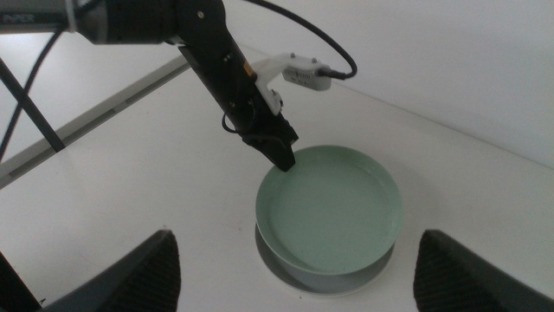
**Question:** Starting at the grey bowl at (290, 269) in the picture, would you move down or up to reach the green bowl at (333, 208)?
**Answer:** up

**Question:** Considering the gripper fingers open to 0.08 meters, is the green bowl at (333, 208) narrow enough to fit between them? Write 1 for yes and 0 for no.
**Answer:** 0

